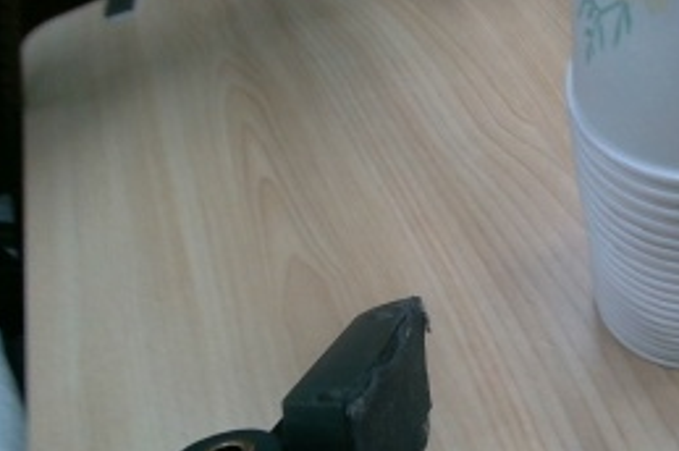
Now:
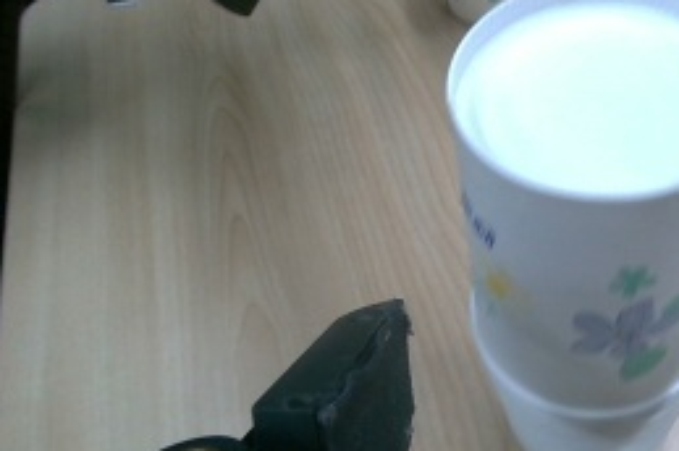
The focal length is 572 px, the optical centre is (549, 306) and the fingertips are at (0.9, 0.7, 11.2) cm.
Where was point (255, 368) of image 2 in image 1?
[306, 319]
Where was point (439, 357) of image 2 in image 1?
[508, 273]
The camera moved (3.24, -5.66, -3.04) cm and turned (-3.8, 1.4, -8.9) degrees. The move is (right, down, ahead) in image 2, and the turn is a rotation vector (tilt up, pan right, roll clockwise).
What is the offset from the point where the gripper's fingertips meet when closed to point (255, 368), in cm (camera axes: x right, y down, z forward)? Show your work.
Match in image 1: (306, 319)
Lens distortion: small
Corrected for the turn = (306, 319) rotated by (3.8, -1.4, 8.9) degrees = (293, 242)
Shift in y = 242 - 368 = -126 px
Pixels from centre = 242 - 306 = -64 px
Depth = (focal length · move down - pixels from centre · move ahead) / shift = (572 · (-5.66) - (-64) · (-3.04)) / (-126) = (-3237.52 - 194.56) / (-126) = -3432.08 / (-126) = 27.2 cm
Right of the camera = (x - centre x) · depth / focal length = (255 - 549) · 27.2 / 572 = -14.0 cm
Down from the camera = (y - centre y) · depth / focal length = (368 - 306) · 27.2 / 572 = 2.9 cm
Offset = (right, down, depth) - fingertips = (-14.0, 2.9, 27.2) - (0.9, 0.7, 11.2) = (-14.9, 2.2, 16.0) cm
Would closing now pinch that exact spot? no
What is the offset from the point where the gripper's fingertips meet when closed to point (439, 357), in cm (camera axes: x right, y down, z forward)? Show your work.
Match in image 1: (508, 273)
Lens distortion: small
Corrected for the turn = (508, 273) rotated by (3.8, -1.4, 8.9) degrees = (502, 228)
Shift in y = 228 - 357 = -129 px
Pixels from centre = 228 - 306 = -78 px
Depth = (focal length · move down - pixels from centre · move ahead) / shift = (572 · (-5.66) - (-78) · (-3.04)) / (-129) = (-3237.52 - 237.12) / (-129) = -3474.64 / (-129) = 26.9 cm
Right of the camera = (x - centre x) · depth / focal length = (439 - 549) · 26.9 / 572 = -5.2 cm
Down from the camera = (y - centre y) · depth / focal length = (357 - 306) · 26.9 / 572 = 2.4 cm
Offset = (right, down, depth) - fingertips = (-5.2, 2.4, 26.9) - (0.9, 0.7, 11.2) = (-6.1, 1.7, 15.7) cm
Would closing now pinch that exact spot? no
